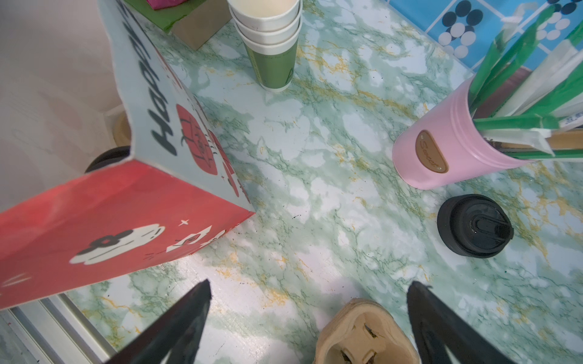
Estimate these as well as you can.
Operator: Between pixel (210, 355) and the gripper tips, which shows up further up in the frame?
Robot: the gripper tips
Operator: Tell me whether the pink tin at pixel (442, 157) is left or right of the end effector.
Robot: right
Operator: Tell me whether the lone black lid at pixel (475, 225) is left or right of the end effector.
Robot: right
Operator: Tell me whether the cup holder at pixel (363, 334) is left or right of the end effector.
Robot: right
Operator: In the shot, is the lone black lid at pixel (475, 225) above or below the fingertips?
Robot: above
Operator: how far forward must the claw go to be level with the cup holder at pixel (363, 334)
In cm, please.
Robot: 9.5 cm
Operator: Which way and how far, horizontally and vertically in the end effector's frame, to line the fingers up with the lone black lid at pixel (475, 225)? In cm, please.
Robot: 25.4 cm to the right, 10.7 cm down
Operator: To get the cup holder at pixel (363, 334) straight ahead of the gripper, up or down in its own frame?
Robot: down
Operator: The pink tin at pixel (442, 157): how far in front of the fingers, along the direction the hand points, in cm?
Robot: 17.5 cm
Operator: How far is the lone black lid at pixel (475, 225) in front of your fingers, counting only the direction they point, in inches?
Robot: 7.1 in
